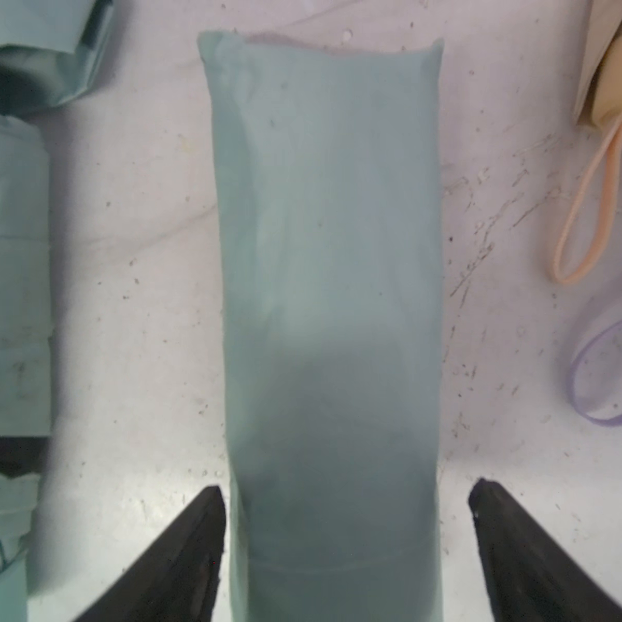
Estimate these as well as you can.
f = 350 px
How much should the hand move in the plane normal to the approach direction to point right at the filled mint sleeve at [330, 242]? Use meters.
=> 0.006 m to the left, 0.056 m up
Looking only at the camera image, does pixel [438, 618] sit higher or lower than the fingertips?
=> lower
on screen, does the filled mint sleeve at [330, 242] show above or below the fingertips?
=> above
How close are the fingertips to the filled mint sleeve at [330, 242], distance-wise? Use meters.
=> 0.070 m
